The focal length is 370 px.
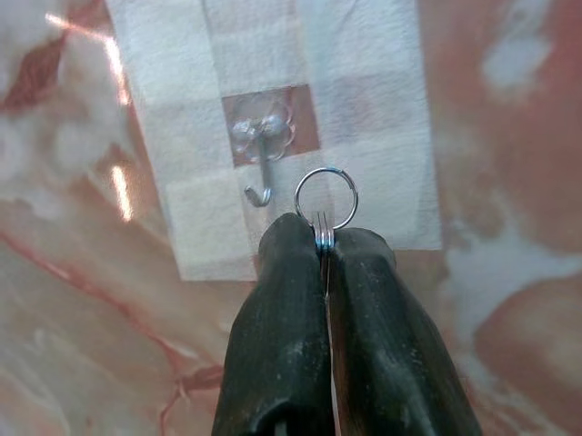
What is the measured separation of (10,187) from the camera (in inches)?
6.22

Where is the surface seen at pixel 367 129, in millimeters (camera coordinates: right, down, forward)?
(23, -27, 115)

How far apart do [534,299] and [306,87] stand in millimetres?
101

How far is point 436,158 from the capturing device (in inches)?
4.44

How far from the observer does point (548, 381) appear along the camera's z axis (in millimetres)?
129

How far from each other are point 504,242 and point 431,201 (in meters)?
0.026

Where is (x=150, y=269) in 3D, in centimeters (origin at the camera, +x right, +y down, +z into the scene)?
(-5.9, 2.1, 15.4)

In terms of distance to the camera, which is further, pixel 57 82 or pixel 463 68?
pixel 57 82

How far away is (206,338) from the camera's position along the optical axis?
16.1 cm

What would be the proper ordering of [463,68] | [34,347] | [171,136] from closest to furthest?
[463,68], [171,136], [34,347]

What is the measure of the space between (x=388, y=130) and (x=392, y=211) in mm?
26

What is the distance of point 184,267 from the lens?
5.87 inches

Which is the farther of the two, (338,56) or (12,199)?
(12,199)

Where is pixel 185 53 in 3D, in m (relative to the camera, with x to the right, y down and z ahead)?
(-0.035, -0.053, 0.119)

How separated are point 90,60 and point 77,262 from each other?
0.284ft

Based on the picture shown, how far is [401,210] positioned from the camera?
12.0 cm

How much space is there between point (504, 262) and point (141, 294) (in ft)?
0.466

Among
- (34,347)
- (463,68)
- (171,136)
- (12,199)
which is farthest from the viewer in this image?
(34,347)

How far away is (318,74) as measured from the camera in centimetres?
11.2

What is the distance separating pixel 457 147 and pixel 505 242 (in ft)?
0.113

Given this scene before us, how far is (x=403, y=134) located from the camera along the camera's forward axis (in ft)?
0.370

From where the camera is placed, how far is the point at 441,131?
0.110 metres

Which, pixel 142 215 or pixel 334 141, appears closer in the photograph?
pixel 334 141
